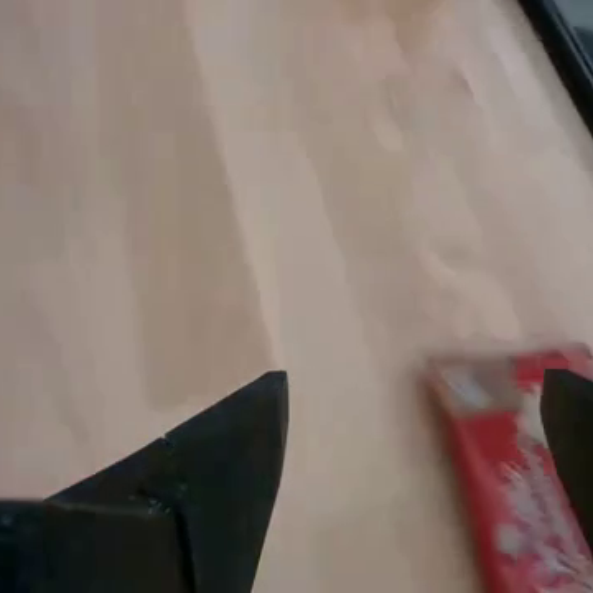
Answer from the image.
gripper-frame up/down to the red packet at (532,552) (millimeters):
down 106
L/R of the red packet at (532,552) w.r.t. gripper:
right
